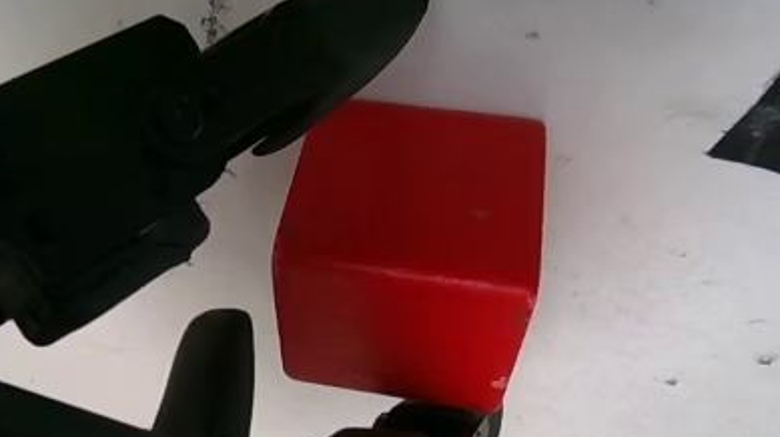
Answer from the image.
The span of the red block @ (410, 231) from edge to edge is 4.8 cm.
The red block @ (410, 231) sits 14.8 cm from the camera.
